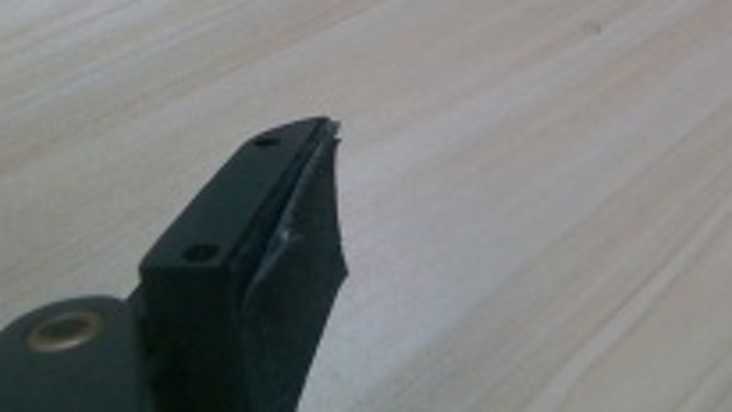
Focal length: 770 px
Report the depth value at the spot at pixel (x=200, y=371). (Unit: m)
0.075m.

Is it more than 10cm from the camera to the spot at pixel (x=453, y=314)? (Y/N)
Y.

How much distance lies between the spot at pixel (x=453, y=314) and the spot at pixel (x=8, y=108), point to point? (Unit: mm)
109mm.

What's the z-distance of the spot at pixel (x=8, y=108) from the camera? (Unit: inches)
7.3in.

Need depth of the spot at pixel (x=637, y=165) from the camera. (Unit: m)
0.200m.

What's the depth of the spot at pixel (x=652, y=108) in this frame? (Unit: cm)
21.0cm.

